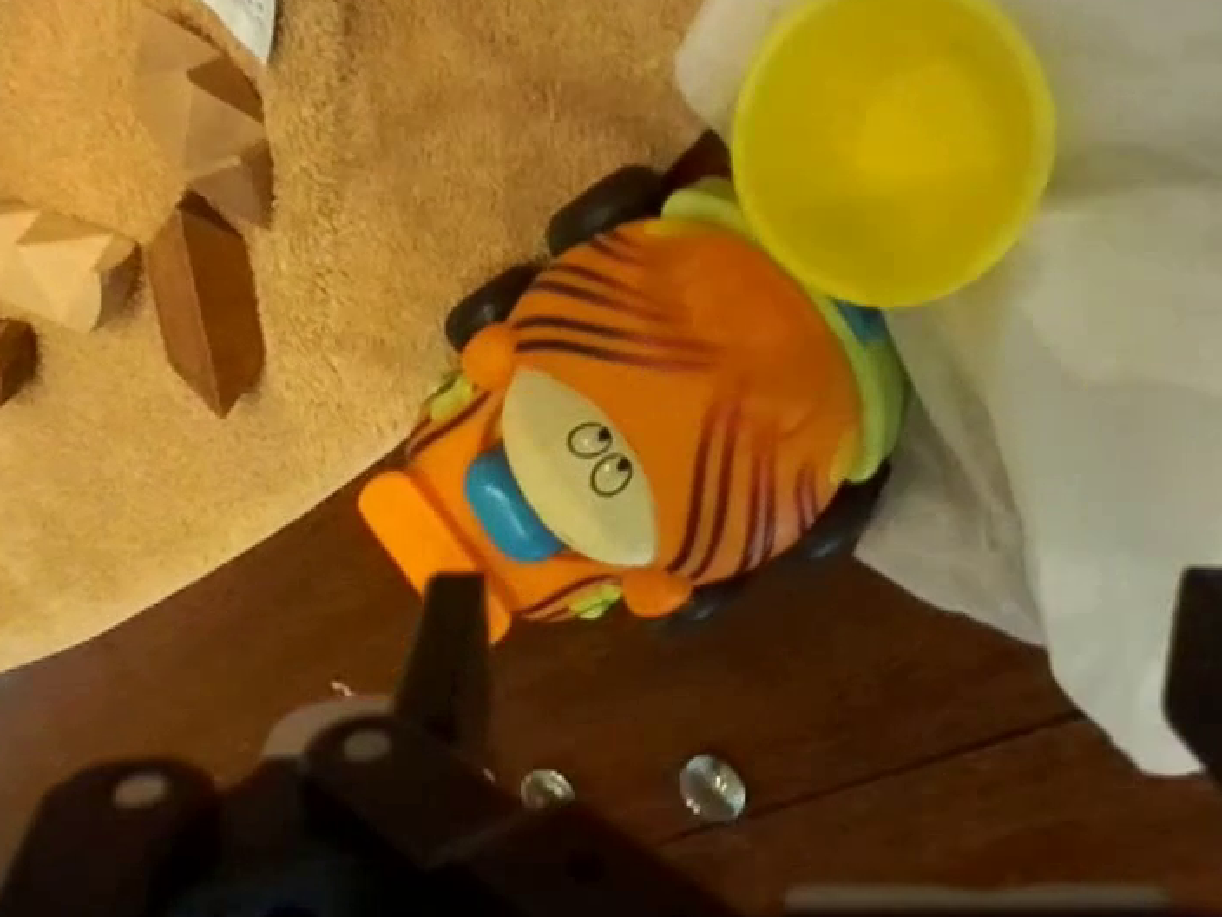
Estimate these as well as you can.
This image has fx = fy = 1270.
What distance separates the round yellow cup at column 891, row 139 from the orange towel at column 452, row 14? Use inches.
5 in.
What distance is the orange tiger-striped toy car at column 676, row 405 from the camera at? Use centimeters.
25 cm.
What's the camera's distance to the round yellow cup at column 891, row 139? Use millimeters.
236 mm.
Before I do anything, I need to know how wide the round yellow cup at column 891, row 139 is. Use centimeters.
6 cm.
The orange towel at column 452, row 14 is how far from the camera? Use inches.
12 in.
